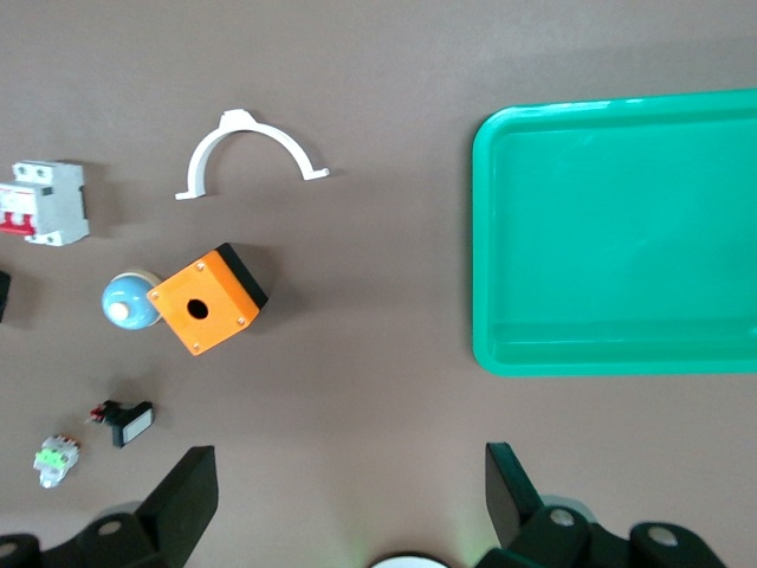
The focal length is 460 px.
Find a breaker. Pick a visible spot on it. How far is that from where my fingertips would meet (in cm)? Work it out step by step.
Where the fingertips would meet: at (351, 452), depth ≈ 16.4 cm
Breaker: at (40, 204), depth ≈ 41.8 cm
Ahead = object depth - fingertip depth = 41.8 - 16.4 = 25.4 cm
Right of the fingertips ≈ -30.3 cm
Down from the fingertips ≈ -13.5 cm
Total distance = sqrt(ahead^2 + right^2 + down^2) = sqrt(25.4^2 + (-30.3)^2 + (-13.5)^2) = 41.8 cm
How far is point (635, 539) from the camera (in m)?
0.096
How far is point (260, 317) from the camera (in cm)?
50.6
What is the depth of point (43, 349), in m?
0.547
